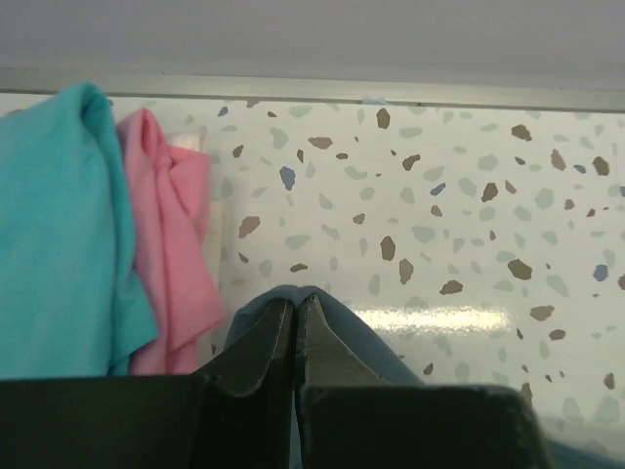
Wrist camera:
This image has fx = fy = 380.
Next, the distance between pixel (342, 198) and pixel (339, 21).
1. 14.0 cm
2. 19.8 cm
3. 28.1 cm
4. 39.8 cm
1
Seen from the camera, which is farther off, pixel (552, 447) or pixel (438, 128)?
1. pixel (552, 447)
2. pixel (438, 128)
2
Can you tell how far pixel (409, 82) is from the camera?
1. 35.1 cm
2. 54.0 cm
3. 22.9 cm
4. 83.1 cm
1
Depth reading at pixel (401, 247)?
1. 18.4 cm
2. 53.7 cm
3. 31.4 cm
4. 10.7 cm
3
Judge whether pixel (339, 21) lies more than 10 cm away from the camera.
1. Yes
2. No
1
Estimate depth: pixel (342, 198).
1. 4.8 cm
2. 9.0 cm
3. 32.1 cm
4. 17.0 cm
3
